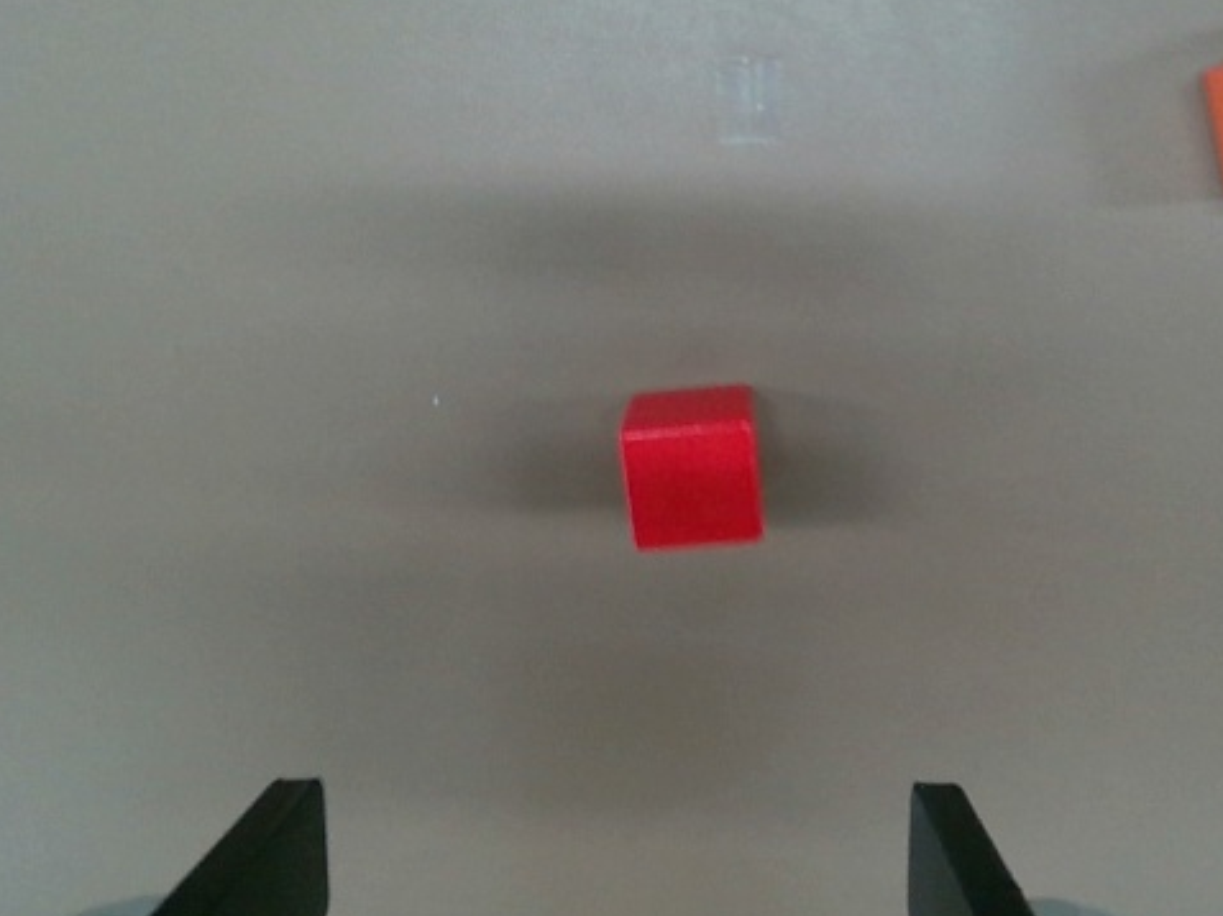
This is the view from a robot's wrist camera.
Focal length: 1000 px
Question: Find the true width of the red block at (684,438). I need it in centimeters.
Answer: 4.8 cm.

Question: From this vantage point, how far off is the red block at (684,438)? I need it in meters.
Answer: 0.362 m.

